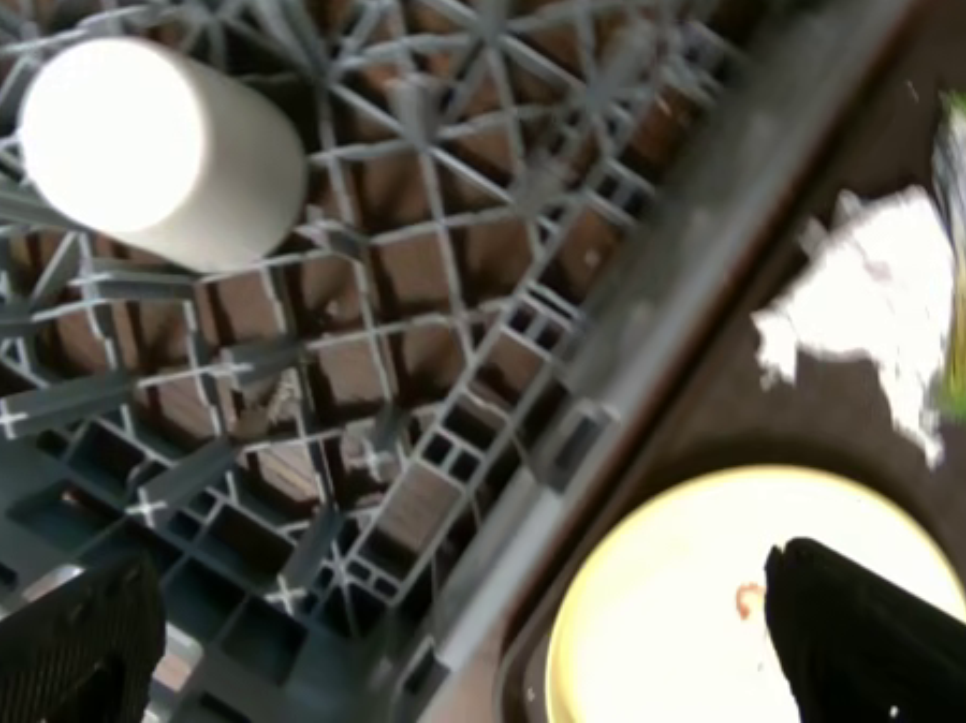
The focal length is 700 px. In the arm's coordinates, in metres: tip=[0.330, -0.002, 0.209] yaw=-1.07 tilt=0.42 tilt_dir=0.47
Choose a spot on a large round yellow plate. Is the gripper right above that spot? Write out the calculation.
Large round yellow plate: at (660, 648)
Where the gripper would land: (443, 401)
Offset right in the image: about 0.098 m
Offset up in the image: about -0.112 m
Image right, in the arm's axes = (cos(yaw), sin(yaw)) = (cos(-1.07), sin(-1.07)) = (0.480, -0.877)
Image up, in the arm's axes = (-sin(yaw), cos(yaw)) = (0.877, 0.480)
Move = offset right * image right + offset up * image up = 0.098 * (0.480, -0.877) + (-0.112) * (0.877, 0.480) = (-0.051, -0.140) m
Goal = tip + move = (0.330, -0.002) + (-0.051, -0.140) = (0.279, -0.142) m
Distance to move = sqrt((-0.051)^2 + (-0.140)^2) = 0.149 m
Lined up (within 0.02 m)? 0.149 >= 0.02, so no
